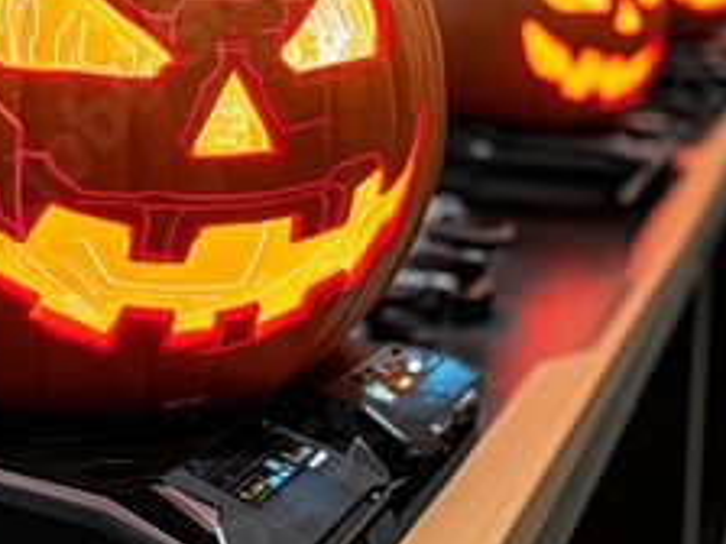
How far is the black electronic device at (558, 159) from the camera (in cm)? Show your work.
Edge pixels: (444, 155), (666, 170)
Real span ≈ 25.8 cm
Apparent span = sqrt((666 - 444)^2 + (170 - 155)^2) = 223 px
Focal length ≈ 1330 px
Depth = focal length * real span / apparent span = 1330 * 25.8 / 223 = 153.9 cm
